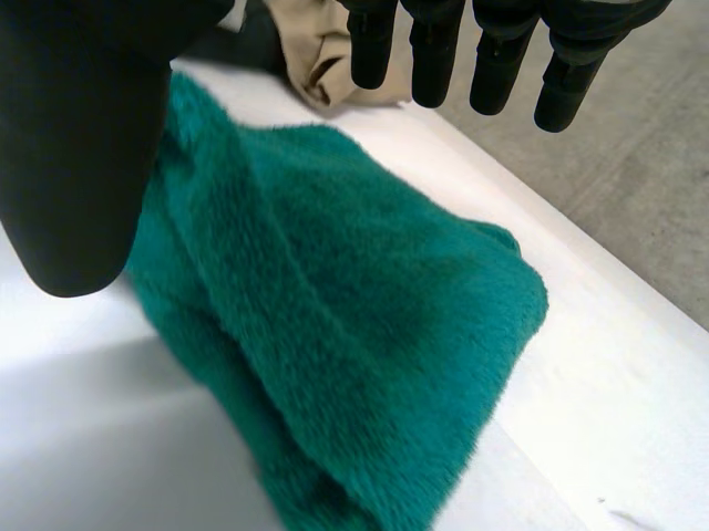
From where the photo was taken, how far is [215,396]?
6.21 inches

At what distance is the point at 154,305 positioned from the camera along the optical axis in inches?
6.59

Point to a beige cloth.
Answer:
[332,54]

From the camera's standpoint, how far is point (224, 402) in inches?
6.13

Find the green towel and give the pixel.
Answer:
(332,332)

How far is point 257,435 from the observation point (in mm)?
149
